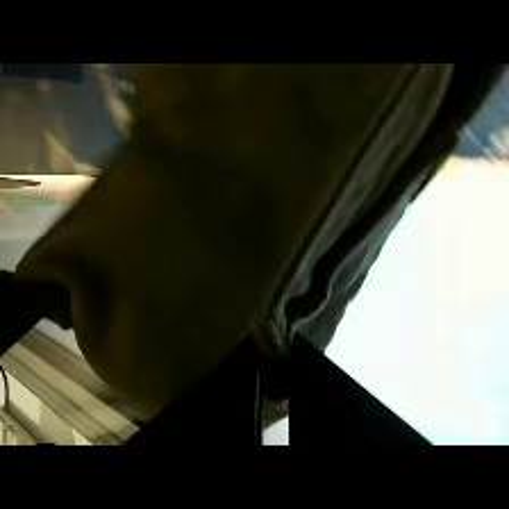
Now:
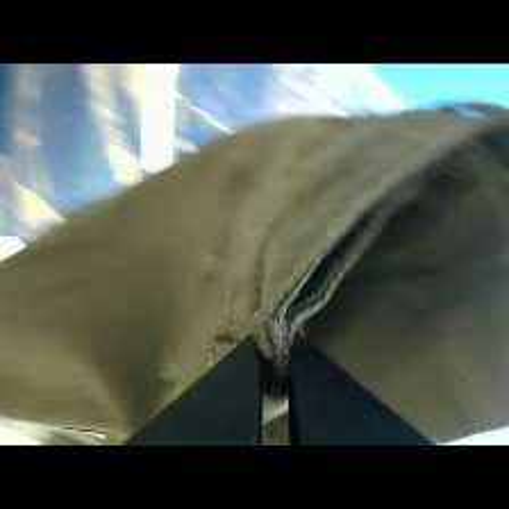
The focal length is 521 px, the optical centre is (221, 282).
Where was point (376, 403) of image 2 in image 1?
on the gripper
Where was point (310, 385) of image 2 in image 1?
on the gripper
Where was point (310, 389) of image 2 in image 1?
on the gripper
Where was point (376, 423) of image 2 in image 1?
on the gripper
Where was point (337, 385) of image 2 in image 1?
on the gripper
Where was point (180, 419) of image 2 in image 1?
on the gripper
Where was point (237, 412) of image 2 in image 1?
on the gripper
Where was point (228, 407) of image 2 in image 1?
on the gripper
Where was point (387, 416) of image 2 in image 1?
on the gripper
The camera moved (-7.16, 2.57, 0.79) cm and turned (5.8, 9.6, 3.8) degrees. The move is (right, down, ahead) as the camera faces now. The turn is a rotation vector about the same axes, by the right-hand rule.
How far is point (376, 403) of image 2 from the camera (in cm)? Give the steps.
Match in image 1: it moves with the camera, so can't triangulate
Depth by eye ≈ 11.4 cm
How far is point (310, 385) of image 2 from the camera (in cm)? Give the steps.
Match in image 1: it moves with the camera, so can't triangulate
Depth by eye ≈ 12.5 cm
